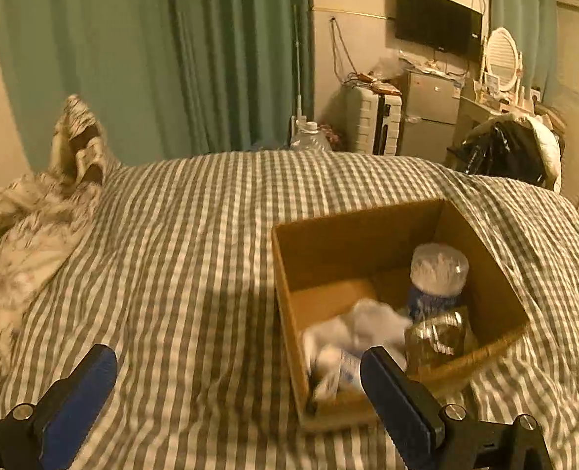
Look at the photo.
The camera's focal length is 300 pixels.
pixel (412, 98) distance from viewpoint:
1640 mm
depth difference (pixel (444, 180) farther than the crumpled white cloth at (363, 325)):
281 mm
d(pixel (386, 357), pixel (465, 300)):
262 mm
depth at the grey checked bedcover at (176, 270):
367 mm
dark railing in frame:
0
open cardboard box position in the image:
(353, 241)
